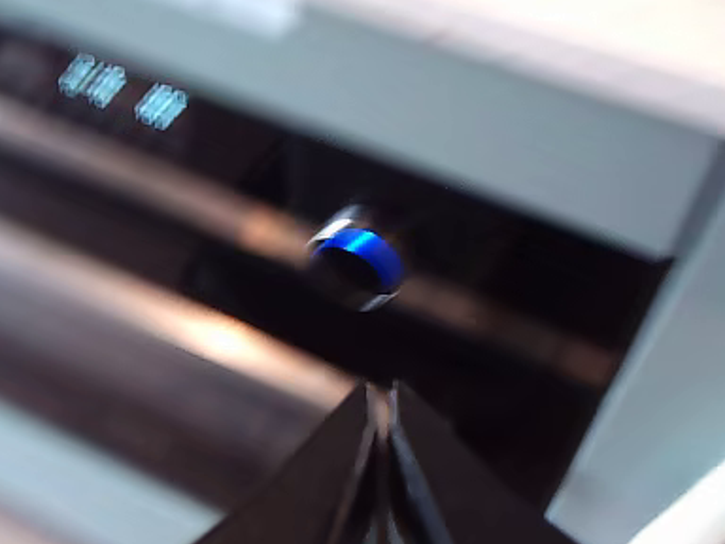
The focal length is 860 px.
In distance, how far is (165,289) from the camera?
48.8 cm

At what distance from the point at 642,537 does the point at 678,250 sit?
151mm

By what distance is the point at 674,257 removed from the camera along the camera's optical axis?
1.129 feet

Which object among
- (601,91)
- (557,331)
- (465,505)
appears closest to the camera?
(465,505)

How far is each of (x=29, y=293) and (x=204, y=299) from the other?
0.379 ft

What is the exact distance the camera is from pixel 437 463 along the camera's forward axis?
0.103m

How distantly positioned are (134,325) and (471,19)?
285 mm

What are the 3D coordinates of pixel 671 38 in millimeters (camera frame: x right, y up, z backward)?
(105, 79, -288)

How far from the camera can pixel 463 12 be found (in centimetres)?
29.5

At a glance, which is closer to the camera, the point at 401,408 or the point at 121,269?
the point at 401,408

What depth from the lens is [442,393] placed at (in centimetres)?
47.8

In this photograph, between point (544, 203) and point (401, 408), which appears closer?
point (401, 408)

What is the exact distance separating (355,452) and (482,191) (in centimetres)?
27.5

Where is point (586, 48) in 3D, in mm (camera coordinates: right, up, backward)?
(75, 75, -285)

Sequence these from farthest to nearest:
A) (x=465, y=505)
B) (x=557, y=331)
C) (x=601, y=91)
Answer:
(x=557, y=331) → (x=601, y=91) → (x=465, y=505)

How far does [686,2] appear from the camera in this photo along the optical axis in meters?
0.308

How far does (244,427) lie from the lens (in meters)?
0.526

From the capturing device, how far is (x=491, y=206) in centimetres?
37.5

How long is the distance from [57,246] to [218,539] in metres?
0.442

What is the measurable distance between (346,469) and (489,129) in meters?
0.257

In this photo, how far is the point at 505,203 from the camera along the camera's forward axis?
14.59 inches

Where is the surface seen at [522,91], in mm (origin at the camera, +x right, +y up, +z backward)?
(60, 68, -319)

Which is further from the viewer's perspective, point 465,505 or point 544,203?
point 544,203
